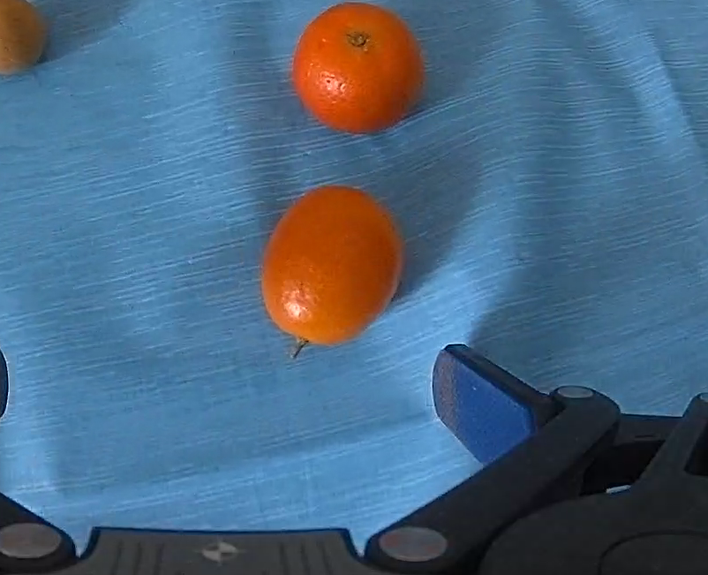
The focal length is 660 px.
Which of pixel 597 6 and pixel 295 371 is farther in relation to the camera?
pixel 597 6

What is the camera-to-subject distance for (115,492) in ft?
0.532

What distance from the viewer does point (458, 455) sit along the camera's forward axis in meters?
0.168

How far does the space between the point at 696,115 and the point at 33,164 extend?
0.221 m

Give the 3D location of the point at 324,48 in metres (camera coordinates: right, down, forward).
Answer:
(-0.007, -0.064, 0.169)

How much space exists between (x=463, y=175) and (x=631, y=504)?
129mm

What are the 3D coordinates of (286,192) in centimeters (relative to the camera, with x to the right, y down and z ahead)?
(-1.9, -2.7, 18.4)

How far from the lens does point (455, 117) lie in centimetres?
19.2

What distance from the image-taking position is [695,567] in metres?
0.060

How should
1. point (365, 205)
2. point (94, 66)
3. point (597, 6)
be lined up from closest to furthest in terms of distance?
point (365, 205) → point (94, 66) → point (597, 6)

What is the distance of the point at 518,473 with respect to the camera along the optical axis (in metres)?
0.082

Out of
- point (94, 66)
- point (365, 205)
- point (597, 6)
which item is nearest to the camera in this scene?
point (365, 205)

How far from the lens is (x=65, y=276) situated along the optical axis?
172 mm

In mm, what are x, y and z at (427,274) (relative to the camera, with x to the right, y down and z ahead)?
(20, -3, 181)

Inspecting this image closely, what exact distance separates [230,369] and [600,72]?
5.92 inches

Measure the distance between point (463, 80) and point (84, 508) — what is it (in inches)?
6.55

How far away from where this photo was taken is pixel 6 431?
0.162 metres

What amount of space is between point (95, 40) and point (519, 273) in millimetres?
149

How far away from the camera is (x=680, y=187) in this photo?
0.642 ft

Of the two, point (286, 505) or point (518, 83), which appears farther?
point (518, 83)

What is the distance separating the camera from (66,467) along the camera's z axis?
162 mm

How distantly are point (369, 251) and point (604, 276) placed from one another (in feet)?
0.251
